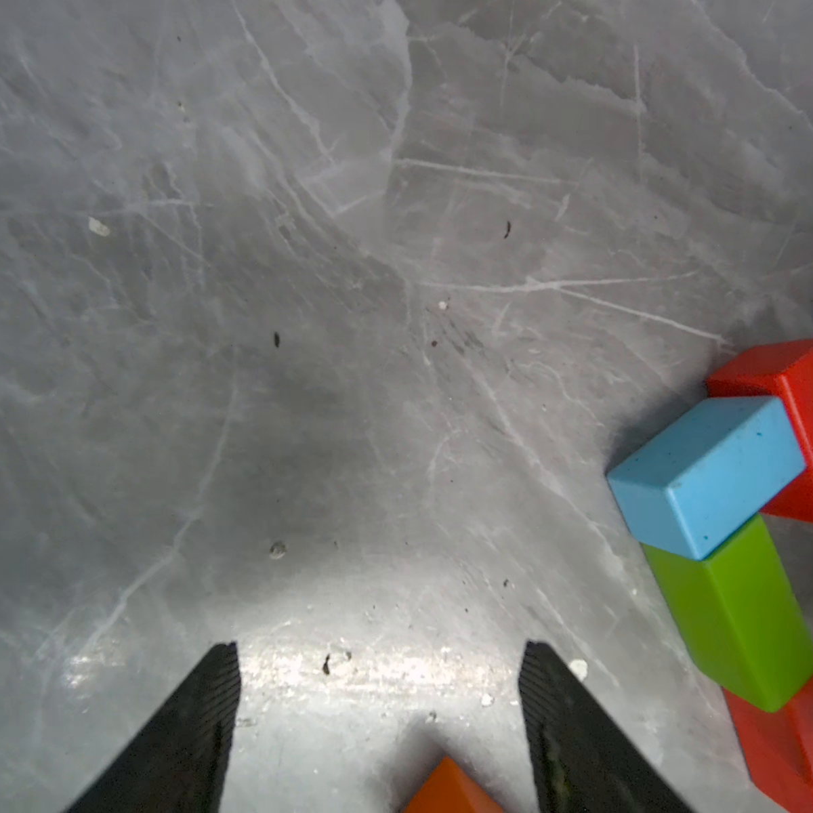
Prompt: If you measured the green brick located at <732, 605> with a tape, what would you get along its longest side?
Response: 0.060 m

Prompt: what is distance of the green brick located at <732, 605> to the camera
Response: 0.154 m

